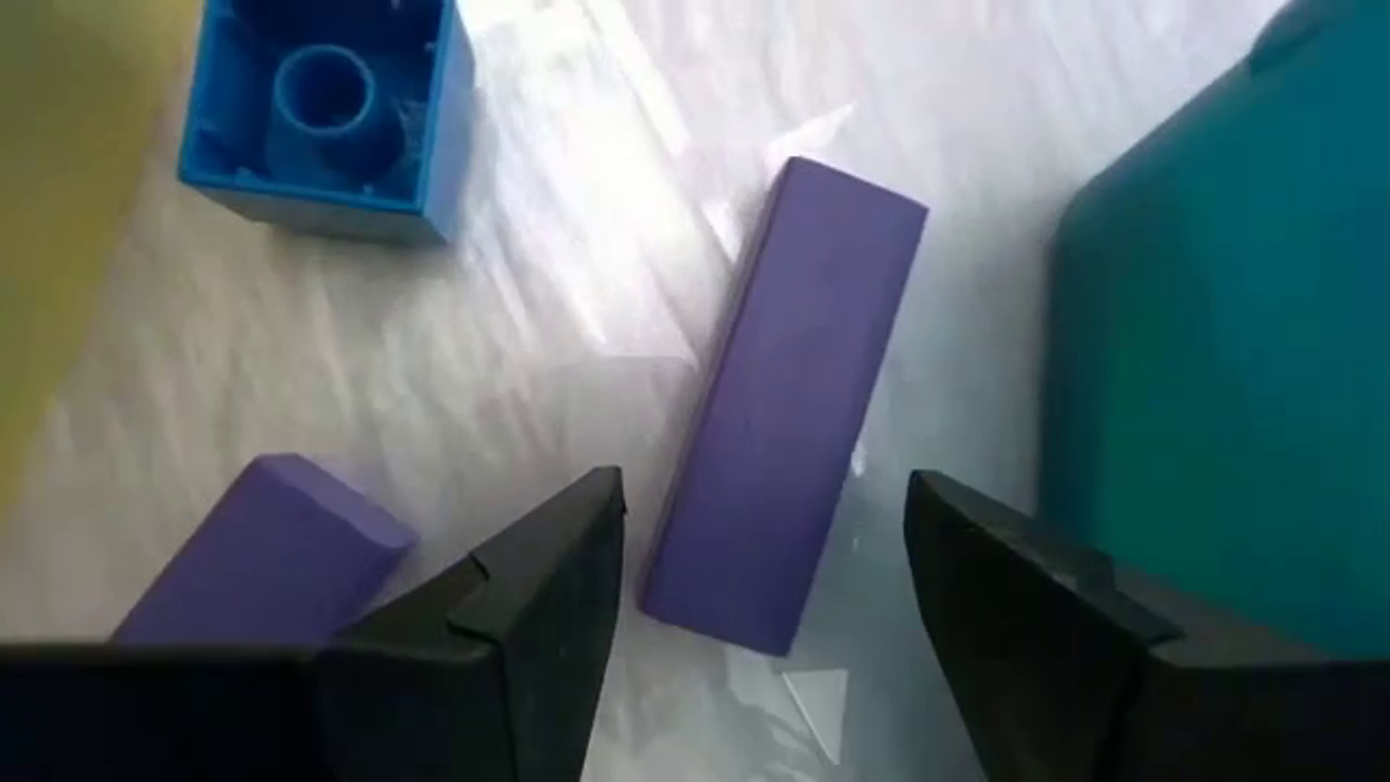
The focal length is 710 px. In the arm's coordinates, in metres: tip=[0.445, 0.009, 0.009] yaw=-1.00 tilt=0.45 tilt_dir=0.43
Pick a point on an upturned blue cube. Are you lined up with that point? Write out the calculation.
Upturned blue cube: pixel (326, 109)
Where the gripper would land: (760, 513)
Error right in the image ≈ -0.065 m
Error up in the image ≈ 0.060 m
Image right, in the arm's axes = (cos(yaw), sin(yaw)) = (cos(-1.00), sin(-1.00)) = (0.540, -0.841)
Image up, in the arm's axes = (-sin(yaw), cos(yaw)) = (0.841, 0.540)
Move = error right × image right + error up × image up = -0.065 × (0.540, -0.841) + 0.060 × (0.841, 0.540) = (0.015, 0.087) m
Target = tip + move = (0.445, 0.009) + (0.015, 0.087) = (0.460, 0.096) m
Distance to move = √(0.015² + 0.087²) = 0.088 m
Lined up (within 0.02 m)? 0.088 ≥ 0.02, so no
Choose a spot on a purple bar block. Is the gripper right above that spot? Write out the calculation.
Purple bar block: pixel (787, 402)
Where the gripper would land: (760, 513)
Error right in the image ≈ 0.002 m
Error up in the image ≈ 0.016 m
Image right, in the arm's axes = (cos(yaw), sin(yaw)) = (cos(-1.00), sin(-1.00)) = (0.540, -0.841)
Image up, in the arm's axes = (-sin(yaw), cos(yaw)) = (0.841, 0.540)
Move = error right × image right + error up × image up = 0.002 × (0.540, -0.841) + 0.016 × (0.841, 0.540) = (0.015, 0.007) m
Target = tip + move = (0.445, 0.009) + (0.015, 0.007) = (0.460, 0.016) m
Distance to move = √(0.015² + 0.007²) = 0.017 m
Lined up (within 0.02 m)? 0.017 < 0.02, so yes
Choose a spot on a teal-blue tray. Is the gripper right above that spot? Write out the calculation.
Teal-blue tray: pixel (1239, 326)
Where the gripper would land: (760, 513)
Error right in the image ≈ 0.051 m
Error up in the image ≈ 0.023 m
Image right, in the arm's axes = (cos(yaw), sin(yaw)) = (cos(-1.00), sin(-1.00)) = (0.540, -0.841)
Image up, in the arm's axes = (-sin(yaw), cos(yaw)) = (0.841, 0.540)
Move = error right × image right + error up × image up = 0.051 × (0.540, -0.841) + 0.023 × (0.841, 0.540) = (0.047, -0.030) m
Target = tip + move = (0.445, 0.009) + (0.047, -0.030) = (0.492, -0.021) m
Distance to move = √(0.047² + (-0.030)²) = 0.056 m
Lined up (within 0.02 m)? 0.056 ≥ 0.02, so no
